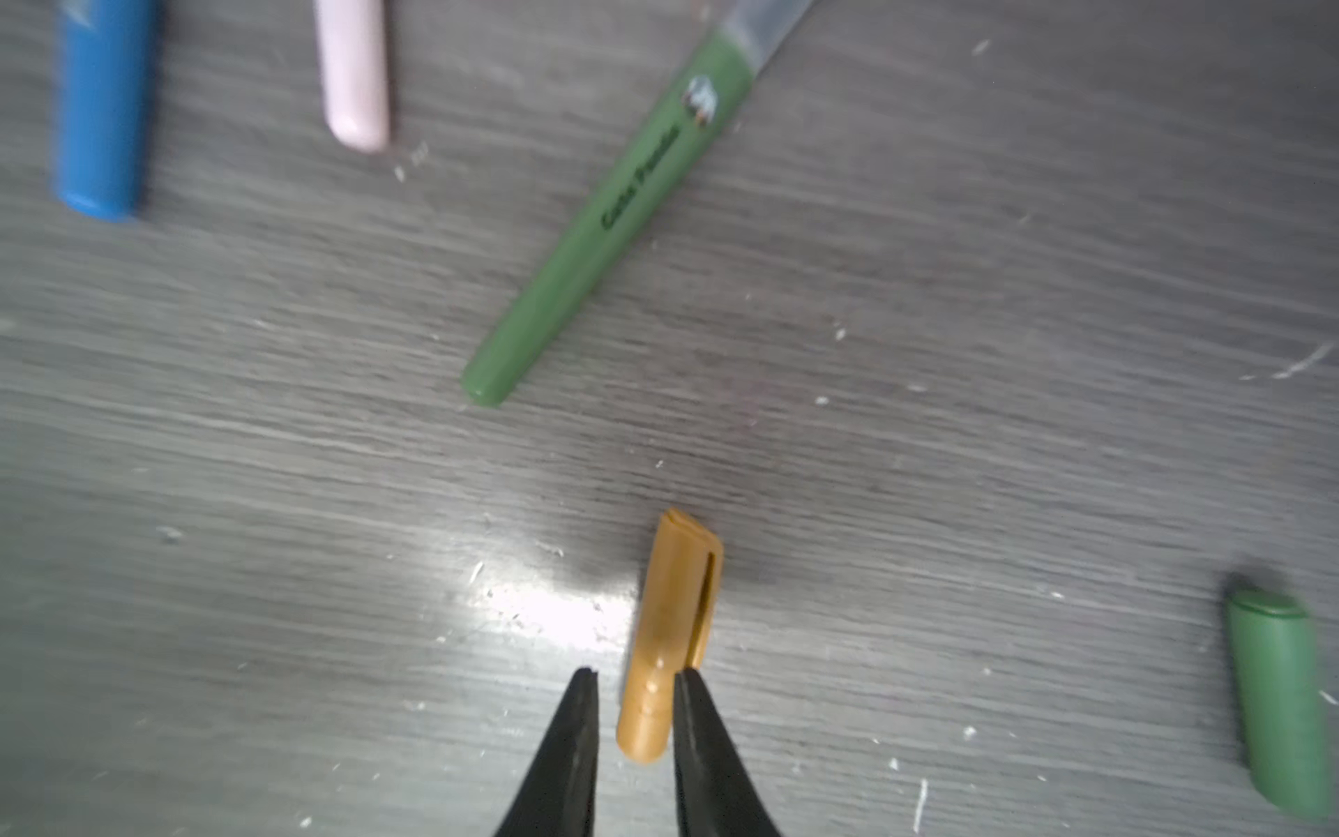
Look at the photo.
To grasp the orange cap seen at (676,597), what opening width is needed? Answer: about 0.6 in
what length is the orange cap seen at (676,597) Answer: about 2.2 in
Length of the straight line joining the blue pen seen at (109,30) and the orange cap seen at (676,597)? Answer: about 6.0 in
